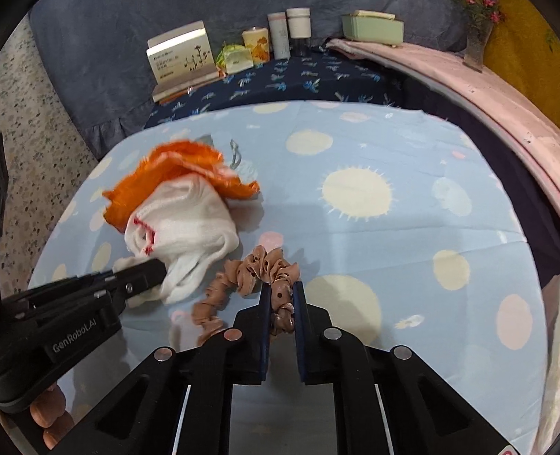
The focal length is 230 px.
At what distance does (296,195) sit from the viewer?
0.606 ft

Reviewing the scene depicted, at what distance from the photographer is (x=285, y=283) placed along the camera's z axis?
0.121 m

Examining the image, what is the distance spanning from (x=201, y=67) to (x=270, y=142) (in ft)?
1.954

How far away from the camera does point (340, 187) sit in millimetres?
184

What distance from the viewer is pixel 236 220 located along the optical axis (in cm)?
17.8

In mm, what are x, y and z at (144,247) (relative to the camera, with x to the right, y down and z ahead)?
(-89, 12, 130)

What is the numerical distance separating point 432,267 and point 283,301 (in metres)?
0.106

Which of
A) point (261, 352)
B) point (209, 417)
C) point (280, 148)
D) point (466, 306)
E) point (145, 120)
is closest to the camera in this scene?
point (209, 417)

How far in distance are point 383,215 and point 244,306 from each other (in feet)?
0.396

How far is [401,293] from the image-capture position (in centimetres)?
12.5

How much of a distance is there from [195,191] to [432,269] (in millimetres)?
165

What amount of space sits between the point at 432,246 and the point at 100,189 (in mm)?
416

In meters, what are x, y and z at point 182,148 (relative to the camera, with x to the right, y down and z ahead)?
(-0.067, -0.055, 0.139)

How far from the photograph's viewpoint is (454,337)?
9.9 cm

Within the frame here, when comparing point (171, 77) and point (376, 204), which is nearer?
point (376, 204)

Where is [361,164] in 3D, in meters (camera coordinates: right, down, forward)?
(0.076, -0.060, 0.198)

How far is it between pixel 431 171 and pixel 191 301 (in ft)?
0.787

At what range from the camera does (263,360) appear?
0.219 ft

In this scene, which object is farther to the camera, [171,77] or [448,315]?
[171,77]

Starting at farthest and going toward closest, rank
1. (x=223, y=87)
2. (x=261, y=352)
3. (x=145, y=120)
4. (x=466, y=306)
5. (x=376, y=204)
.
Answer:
(x=145, y=120) > (x=223, y=87) > (x=376, y=204) > (x=466, y=306) > (x=261, y=352)

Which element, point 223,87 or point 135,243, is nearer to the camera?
point 135,243

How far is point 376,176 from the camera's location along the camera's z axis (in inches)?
7.34

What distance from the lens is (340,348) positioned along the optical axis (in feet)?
0.219
